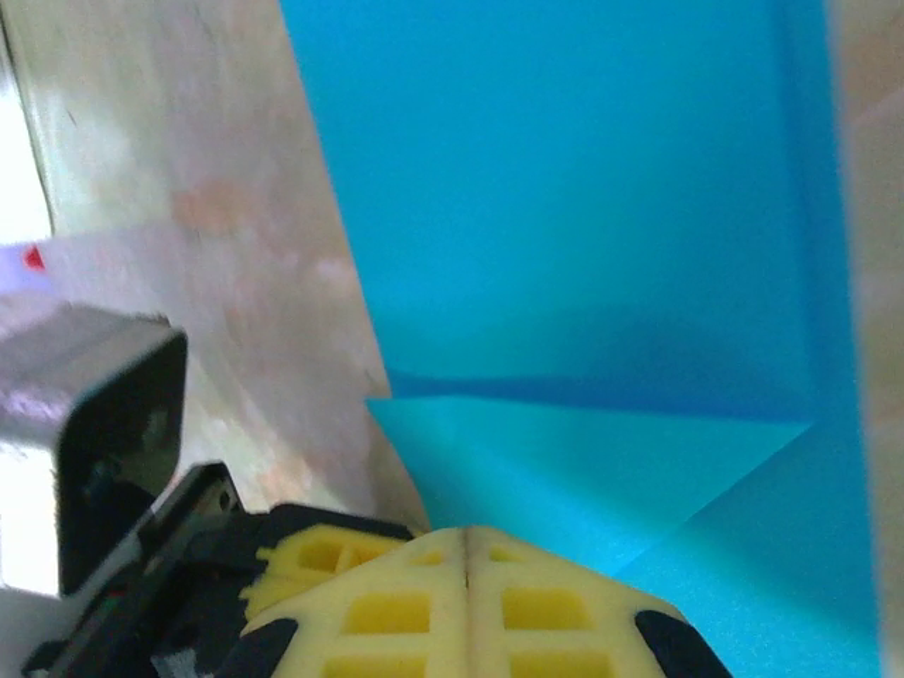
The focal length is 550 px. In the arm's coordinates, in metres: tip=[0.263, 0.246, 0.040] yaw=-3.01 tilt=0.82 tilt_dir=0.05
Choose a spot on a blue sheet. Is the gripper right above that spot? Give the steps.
Blue sheet: pixel (591, 211)
Going straight down, the gripper lands at: (563, 486)
Error right in the picture ≈ 0.002 m
Error up in the picture ≈ 0.054 m
Picture right, in the arm's axes = (cos(yaw), sin(yaw)) = (cos(-3.01), sin(-3.01)) = (-0.991, -0.131)
Picture up, in the arm's axes = (-sin(yaw), cos(yaw)) = (0.131, -0.991)
Move = error right × picture right + error up × picture up = 0.002 × (-0.991, -0.131) + 0.054 × (0.131, -0.991) = (0.005, -0.054) m
New position = tip + move = (0.263, 0.246) + (0.005, -0.054) = (0.268, 0.192) m
Distance to move = √(0.005² + (-0.054)²) = 0.054 m
Lined up (within 0.02 m)? 0.054 ≥ 0.02, so no
